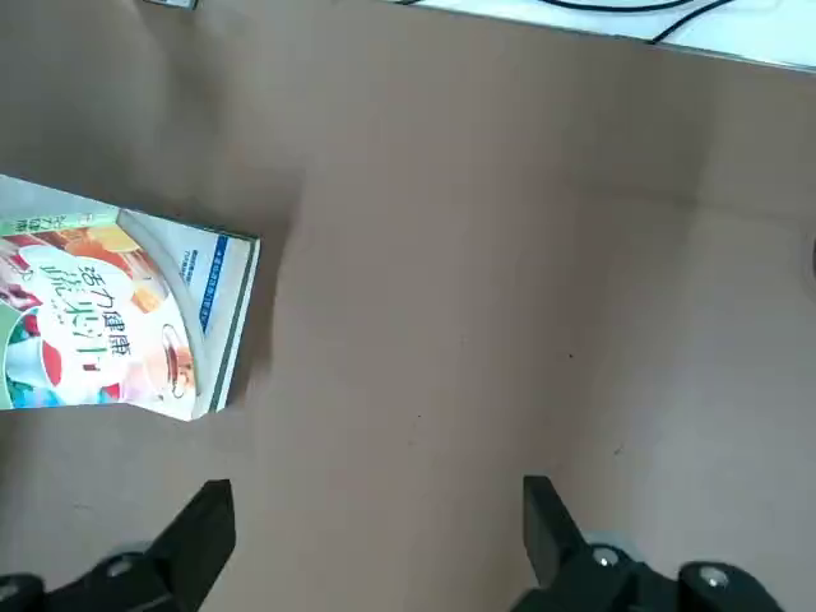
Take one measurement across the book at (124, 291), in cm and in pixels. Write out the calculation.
True span ≈ 17.1 cm
Endpoints: (118, 403), (130, 211)
Apparent span = √((130 − 118)² + (403 − 211)²) = 192 px
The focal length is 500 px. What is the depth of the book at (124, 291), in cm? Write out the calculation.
Distance = focal length × true span / apparent span = 500 × 17.1 / 192 = 44.5 cm
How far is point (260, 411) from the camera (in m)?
0.48
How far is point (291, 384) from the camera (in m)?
0.48
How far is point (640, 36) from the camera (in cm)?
46.1
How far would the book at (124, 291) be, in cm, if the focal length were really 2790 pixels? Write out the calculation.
Distance = focal length × true span / apparent span = 2790 × 17.1 / 192 = 248.5 cm
